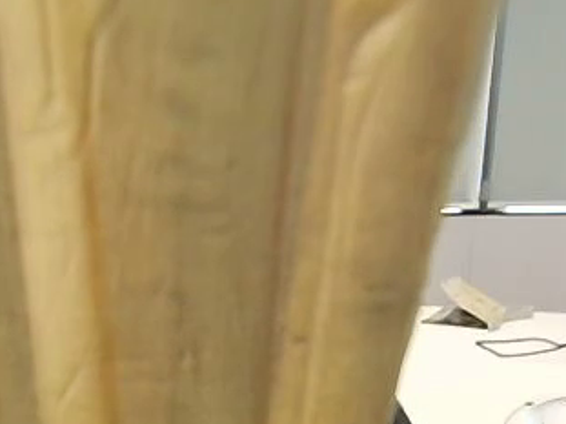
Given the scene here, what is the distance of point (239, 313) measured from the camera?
52mm

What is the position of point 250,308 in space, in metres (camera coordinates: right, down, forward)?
(-0.003, 0.009, 0.052)

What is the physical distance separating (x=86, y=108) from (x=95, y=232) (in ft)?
0.034

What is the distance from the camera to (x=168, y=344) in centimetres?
5.0

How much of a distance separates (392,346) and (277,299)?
0.012m

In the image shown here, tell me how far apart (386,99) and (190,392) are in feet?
0.101

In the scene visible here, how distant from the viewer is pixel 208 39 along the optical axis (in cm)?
4.5

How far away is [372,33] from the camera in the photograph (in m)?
0.048

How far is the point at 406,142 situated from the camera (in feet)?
0.166

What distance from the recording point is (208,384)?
0.052 metres

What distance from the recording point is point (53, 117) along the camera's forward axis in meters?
0.044

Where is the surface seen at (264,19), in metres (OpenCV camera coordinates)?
(-0.002, -0.014, 0.046)

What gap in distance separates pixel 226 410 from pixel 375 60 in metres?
0.033

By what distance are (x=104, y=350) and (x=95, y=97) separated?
0.89 inches

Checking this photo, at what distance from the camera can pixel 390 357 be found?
2.18 inches

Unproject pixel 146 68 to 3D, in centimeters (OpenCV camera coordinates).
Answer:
(-1.1, -1.1, 4.4)

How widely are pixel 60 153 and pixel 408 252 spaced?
0.032m

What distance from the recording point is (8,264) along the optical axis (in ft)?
0.153
